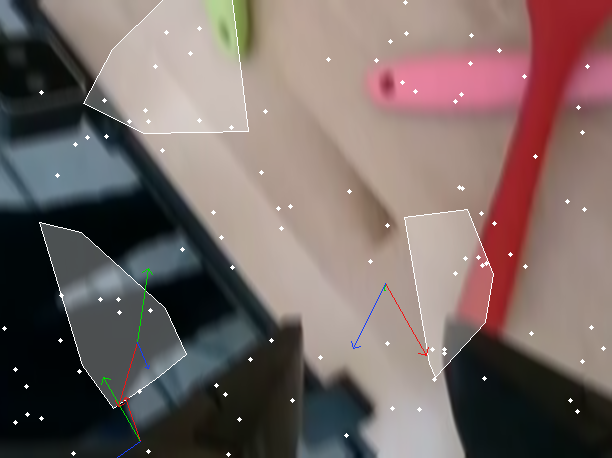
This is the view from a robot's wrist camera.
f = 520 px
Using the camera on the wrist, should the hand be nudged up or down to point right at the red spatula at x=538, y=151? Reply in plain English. Camera frame says up.
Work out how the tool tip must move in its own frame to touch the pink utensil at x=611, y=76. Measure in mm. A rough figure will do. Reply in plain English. About 67 mm to the right, 50 mm up and 50 mm forward.
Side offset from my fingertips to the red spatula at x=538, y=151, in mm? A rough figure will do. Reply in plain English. 50 mm to the right, roughly.
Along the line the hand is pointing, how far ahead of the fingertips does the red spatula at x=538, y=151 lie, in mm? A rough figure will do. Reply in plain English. 50 mm along the approach axis.
